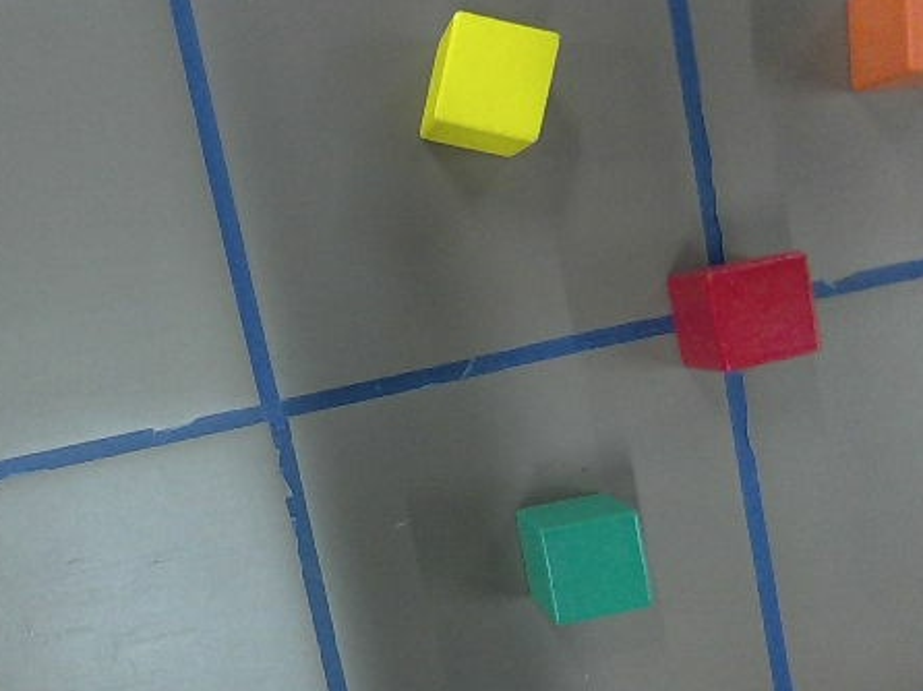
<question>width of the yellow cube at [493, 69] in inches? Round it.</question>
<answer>approx. 2 in</answer>
